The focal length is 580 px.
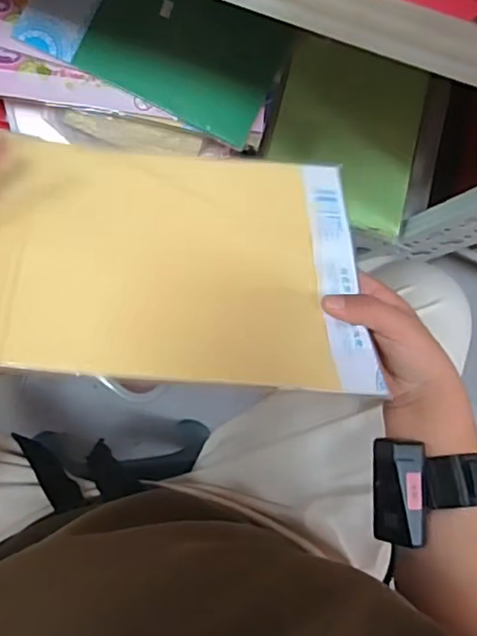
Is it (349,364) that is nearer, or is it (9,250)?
(9,250)

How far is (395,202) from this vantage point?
86.6cm

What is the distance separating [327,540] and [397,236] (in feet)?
1.56

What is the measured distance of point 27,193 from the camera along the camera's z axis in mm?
397

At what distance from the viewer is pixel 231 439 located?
60.0 cm

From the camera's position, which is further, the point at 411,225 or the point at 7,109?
the point at 411,225

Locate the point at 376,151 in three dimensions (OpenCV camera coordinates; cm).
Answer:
(19.8, -25.0, 87.5)

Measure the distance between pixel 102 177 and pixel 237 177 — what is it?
11.6 centimetres

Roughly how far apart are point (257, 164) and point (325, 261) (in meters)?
0.11

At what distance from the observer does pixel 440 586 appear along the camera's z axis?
16.91 inches

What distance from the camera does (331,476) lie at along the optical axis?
0.55m

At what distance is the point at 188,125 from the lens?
66.8 centimetres

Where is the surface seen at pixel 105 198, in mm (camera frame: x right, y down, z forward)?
(-104, -93, 428)

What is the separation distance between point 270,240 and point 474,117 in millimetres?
634

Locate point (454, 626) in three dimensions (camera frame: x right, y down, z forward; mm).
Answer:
(138, 202, 419)

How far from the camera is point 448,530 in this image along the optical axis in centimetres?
43.5

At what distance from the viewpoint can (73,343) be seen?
367 millimetres

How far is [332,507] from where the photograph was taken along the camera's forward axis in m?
0.54

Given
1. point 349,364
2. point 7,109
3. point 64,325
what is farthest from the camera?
point 7,109

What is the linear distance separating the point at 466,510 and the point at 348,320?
0.15 meters

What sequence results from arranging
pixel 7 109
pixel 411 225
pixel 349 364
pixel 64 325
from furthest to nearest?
pixel 411 225
pixel 7 109
pixel 349 364
pixel 64 325

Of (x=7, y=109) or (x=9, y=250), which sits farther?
(x=7, y=109)

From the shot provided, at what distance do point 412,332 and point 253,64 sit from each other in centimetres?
40.3
